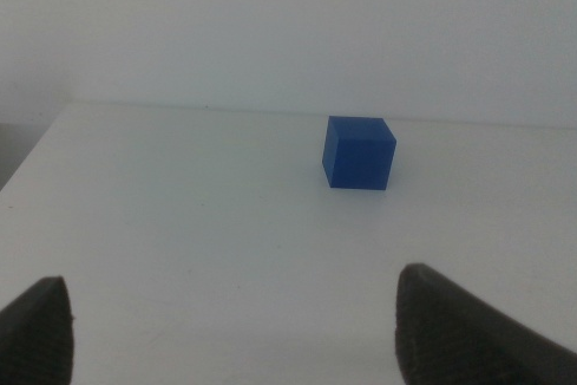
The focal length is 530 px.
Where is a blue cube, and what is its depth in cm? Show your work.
Location: (359, 144)
Endpoints: (324, 151), (393, 155)
Size in pixels = √((393 - 324)² + (155 - 151)²) = 69 px
Actual size ≈ 6.2 cm
Distance from the camera = focal length · actual size / size in pixels = 530 · 6.2 / 69 = 47.6 cm
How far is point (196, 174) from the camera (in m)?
0.508
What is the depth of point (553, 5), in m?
0.559
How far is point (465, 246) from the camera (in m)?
0.419
